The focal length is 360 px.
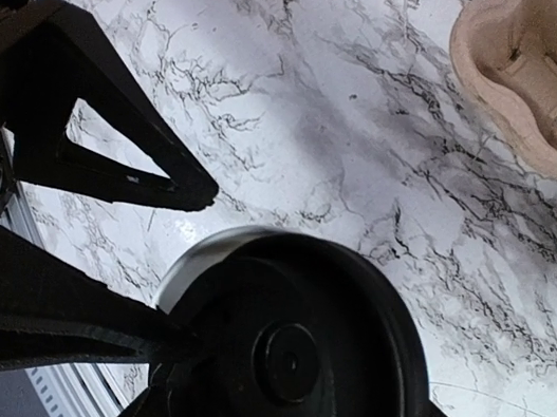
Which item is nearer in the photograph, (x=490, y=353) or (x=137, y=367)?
(x=490, y=353)

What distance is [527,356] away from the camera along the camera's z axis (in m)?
0.169

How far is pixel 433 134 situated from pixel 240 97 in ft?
0.426

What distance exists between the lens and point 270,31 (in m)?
0.243

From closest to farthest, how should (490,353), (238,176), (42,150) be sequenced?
(42,150)
(490,353)
(238,176)

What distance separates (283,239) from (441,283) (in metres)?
0.141

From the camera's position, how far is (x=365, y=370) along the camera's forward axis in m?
0.069

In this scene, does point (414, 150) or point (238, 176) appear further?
point (238, 176)

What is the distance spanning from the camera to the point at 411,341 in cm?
7.1

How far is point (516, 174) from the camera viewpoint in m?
0.184

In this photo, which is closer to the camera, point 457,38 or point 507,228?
point 457,38

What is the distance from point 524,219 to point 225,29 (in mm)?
244

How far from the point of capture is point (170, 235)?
0.249m

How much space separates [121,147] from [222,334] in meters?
0.230

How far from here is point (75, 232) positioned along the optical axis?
0.924ft

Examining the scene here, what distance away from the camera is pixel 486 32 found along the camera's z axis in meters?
0.153

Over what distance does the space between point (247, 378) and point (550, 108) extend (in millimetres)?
212

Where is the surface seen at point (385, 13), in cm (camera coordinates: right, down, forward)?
(7.3, -13.3, 21.8)

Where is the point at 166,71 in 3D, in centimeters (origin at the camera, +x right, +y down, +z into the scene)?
(-8.9, -11.0, 26.8)

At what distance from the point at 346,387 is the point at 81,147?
0.387 feet

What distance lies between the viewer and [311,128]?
0.226 m

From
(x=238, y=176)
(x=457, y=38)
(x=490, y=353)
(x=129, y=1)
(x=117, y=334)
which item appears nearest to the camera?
(x=117, y=334)

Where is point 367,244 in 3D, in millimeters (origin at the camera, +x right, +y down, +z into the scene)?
(52, 21, 208)
